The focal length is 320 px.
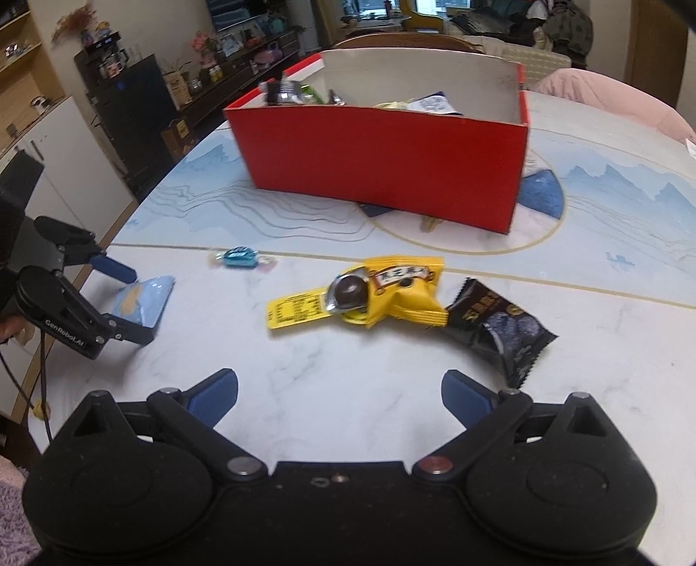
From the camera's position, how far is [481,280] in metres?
0.236

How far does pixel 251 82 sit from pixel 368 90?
3274 mm

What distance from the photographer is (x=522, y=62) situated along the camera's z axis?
1242 millimetres

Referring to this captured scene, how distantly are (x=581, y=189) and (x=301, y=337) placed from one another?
0.340 meters

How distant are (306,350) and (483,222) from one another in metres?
0.183

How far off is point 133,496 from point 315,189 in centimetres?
31.5

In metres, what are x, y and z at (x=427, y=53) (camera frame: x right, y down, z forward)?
(0.109, -0.306, 0.312)

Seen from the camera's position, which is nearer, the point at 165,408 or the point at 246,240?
the point at 165,408

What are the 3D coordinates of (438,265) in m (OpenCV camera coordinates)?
(0.067, -0.022, 0.218)

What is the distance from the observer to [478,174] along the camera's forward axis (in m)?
0.219

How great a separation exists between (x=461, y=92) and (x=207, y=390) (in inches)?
16.80

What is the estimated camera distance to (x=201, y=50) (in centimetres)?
225.6

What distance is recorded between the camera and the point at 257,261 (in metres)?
0.281

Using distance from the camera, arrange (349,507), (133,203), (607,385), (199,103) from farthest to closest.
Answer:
(199,103), (133,203), (607,385), (349,507)

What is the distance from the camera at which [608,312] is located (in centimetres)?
19.5

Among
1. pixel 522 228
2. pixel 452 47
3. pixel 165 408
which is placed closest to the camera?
pixel 165 408

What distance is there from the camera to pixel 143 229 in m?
0.364

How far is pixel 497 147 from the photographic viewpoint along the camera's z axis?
191 mm

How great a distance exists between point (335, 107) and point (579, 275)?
242 millimetres

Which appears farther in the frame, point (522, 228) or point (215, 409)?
point (522, 228)

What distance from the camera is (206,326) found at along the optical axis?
0.834ft

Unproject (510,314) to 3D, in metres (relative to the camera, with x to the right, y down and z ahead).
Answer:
(0.106, 0.011, 0.184)

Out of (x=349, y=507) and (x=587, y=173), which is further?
(x=587, y=173)
